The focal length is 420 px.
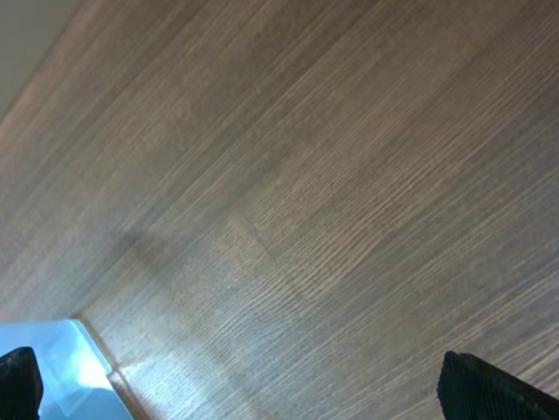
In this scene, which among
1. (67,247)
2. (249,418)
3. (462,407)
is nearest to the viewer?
(462,407)

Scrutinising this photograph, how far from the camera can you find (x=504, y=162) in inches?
11.63

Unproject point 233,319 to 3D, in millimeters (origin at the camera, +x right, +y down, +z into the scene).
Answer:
(-40, 92, 349)

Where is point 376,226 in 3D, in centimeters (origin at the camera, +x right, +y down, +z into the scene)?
(7.2, 1.3, 31.9)

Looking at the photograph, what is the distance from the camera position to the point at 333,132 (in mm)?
336

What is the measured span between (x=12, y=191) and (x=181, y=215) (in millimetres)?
224

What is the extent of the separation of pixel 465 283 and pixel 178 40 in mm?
322

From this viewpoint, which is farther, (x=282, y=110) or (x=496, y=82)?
(x=282, y=110)

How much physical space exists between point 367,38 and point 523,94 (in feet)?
0.39

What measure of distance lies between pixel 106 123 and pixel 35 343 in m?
0.22

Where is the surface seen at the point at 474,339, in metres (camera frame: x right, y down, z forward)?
(0.132, 0.088, 0.291)

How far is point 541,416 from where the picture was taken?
0.07 m

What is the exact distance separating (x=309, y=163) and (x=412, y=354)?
16.1 centimetres

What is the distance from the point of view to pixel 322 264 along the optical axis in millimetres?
329

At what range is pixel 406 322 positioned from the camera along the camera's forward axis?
0.31m

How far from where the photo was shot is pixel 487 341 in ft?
0.95

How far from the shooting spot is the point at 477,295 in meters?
0.29

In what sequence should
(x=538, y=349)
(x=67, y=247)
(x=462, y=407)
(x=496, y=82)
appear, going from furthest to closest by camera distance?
(x=67, y=247)
(x=496, y=82)
(x=538, y=349)
(x=462, y=407)

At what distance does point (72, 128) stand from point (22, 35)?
113 mm

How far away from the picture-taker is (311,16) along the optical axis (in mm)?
351

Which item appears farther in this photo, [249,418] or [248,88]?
[248,88]

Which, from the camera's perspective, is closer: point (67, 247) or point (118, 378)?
point (118, 378)

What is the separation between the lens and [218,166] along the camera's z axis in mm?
367
